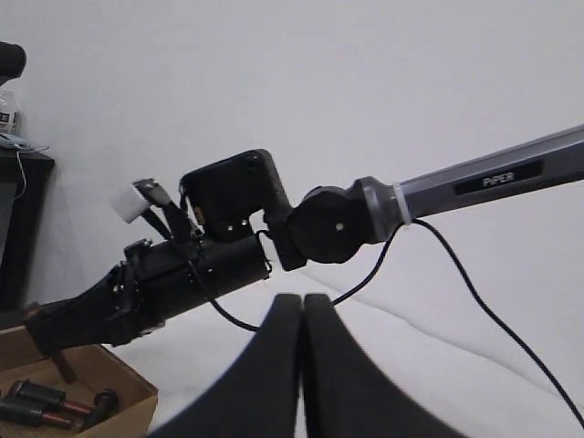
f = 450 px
point (207, 16) distance from the plain white wall near (365, 91) (millimetres): 409
camera-to-plain white wall near (365, 91) distance (millimetres): 778
more remote of point (377, 380) and point (226, 309): point (226, 309)
